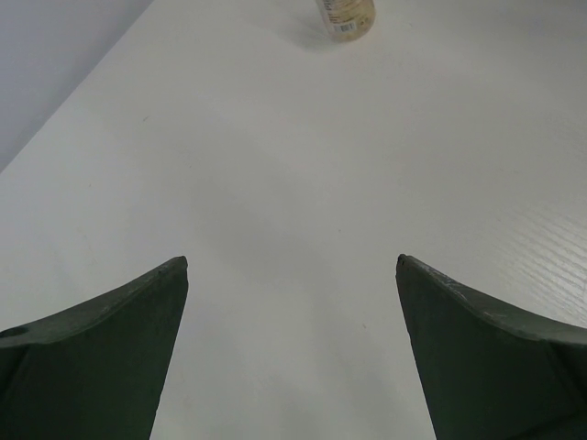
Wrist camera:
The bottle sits 11.1 inches from the gripper's fingertips.
